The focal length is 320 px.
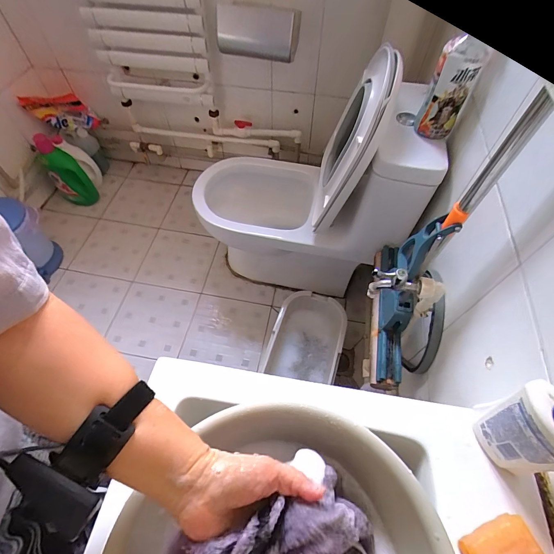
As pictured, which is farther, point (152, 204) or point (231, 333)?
point (152, 204)

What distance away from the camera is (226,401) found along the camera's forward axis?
392 mm

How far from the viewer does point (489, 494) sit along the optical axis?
1.116 feet

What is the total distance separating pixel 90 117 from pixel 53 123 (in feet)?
0.533

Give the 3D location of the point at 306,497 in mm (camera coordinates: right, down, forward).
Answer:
(26, 196, 285)

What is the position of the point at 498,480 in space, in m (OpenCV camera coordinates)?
(0.237, 0.216, 0.343)

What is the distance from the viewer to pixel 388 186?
0.779 meters

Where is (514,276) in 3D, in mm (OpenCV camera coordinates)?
(342, -1, 462)

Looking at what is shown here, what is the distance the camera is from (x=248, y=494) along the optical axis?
0.895 feet

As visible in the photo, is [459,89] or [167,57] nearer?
[459,89]

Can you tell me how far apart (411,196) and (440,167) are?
8.6 centimetres

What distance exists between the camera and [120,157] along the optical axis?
6.117 ft

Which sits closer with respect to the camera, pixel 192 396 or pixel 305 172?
pixel 192 396

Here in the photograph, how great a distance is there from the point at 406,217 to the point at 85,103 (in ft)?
5.349

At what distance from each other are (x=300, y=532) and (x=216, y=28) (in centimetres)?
136.1

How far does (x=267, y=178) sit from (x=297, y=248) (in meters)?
0.366

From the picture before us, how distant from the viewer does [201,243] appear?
1.530 meters

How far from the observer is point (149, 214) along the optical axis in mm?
1634

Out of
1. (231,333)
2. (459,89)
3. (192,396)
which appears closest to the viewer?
(192,396)

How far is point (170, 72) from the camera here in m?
1.370

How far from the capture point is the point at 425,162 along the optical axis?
28.87 inches

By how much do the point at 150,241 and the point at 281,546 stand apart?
1.459 m

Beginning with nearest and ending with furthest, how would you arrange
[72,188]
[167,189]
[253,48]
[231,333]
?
[253,48] < [231,333] < [72,188] < [167,189]
